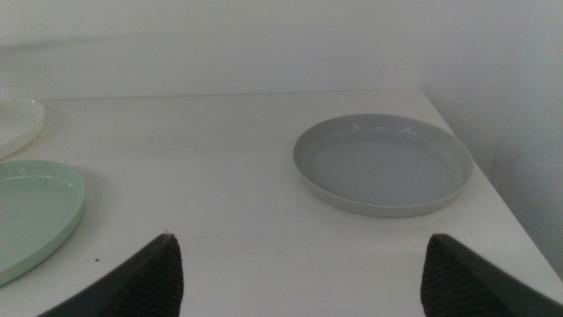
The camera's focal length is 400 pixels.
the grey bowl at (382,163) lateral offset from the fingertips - right 10.3 cm
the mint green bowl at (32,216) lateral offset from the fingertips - left 24.3 cm
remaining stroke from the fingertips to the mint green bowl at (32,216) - 23.4 cm
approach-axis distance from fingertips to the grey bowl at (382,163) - 31.0 cm
